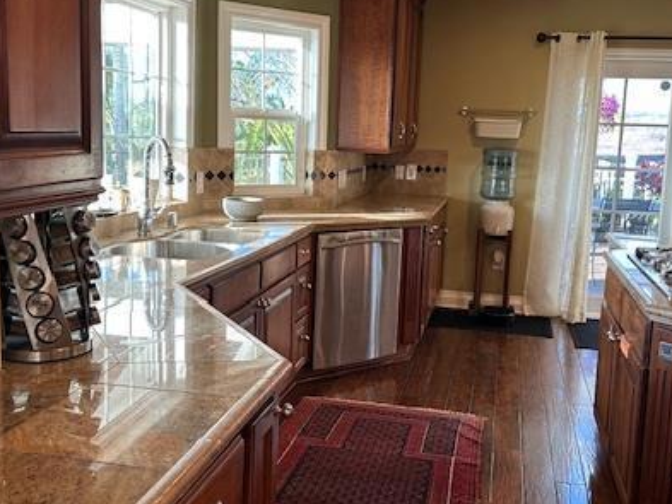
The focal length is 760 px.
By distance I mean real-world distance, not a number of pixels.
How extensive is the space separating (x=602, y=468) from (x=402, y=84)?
2.71 metres

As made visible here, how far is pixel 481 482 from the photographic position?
10.0ft

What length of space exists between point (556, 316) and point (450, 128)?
1628 millimetres

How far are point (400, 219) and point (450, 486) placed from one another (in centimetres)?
177

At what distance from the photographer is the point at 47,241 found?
162 cm

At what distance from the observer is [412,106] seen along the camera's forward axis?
5.41m

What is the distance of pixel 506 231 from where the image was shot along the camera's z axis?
5.49 meters

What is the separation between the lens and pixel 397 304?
176 inches

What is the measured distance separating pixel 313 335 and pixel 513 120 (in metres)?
2.42

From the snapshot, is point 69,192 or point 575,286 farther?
point 575,286

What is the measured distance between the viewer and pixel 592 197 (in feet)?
18.2

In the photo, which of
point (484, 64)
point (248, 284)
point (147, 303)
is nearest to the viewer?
point (147, 303)

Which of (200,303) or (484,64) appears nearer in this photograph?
(200,303)

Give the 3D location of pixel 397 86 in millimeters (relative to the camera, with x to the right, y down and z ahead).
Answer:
(387, -1038, 4723)

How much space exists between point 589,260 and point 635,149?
882mm

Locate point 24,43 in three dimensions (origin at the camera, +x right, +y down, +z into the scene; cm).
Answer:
(-47, -32, 116)

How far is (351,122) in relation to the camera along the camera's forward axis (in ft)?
15.5

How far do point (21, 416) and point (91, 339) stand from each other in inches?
16.9

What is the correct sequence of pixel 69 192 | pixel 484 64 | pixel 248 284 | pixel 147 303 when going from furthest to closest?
pixel 484 64 > pixel 248 284 > pixel 147 303 > pixel 69 192

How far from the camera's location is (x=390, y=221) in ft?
14.2

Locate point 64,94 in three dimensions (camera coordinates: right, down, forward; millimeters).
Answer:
(-454, -264, 1287)

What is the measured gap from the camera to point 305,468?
3.09 metres

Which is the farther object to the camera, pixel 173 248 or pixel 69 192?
pixel 173 248
